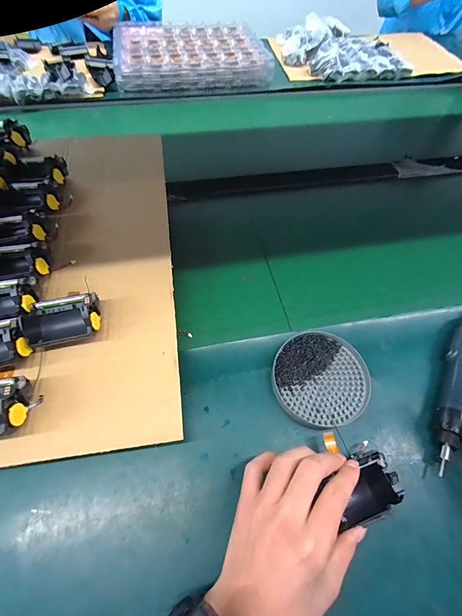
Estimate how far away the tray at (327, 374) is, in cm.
38.7
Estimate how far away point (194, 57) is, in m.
0.788
